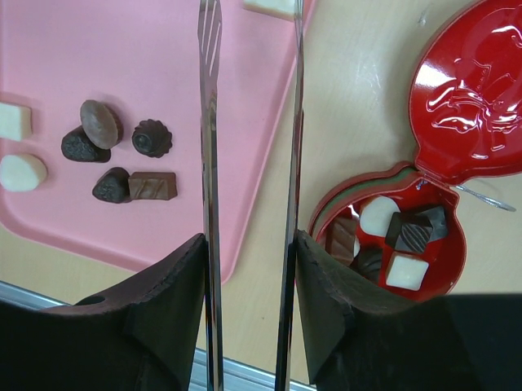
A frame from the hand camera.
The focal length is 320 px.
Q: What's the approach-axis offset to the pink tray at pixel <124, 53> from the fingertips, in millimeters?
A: Approximately 147 millimeters.
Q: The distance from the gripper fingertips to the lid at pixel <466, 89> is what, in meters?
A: Approximately 0.168 meters.
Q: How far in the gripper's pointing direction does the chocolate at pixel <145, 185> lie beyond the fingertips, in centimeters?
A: Approximately 8.6 centimeters.
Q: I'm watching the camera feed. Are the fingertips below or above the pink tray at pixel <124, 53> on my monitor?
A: Below.
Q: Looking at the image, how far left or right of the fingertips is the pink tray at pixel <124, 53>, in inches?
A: 3.7 inches left.
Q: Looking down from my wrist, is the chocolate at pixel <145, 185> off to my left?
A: Yes.
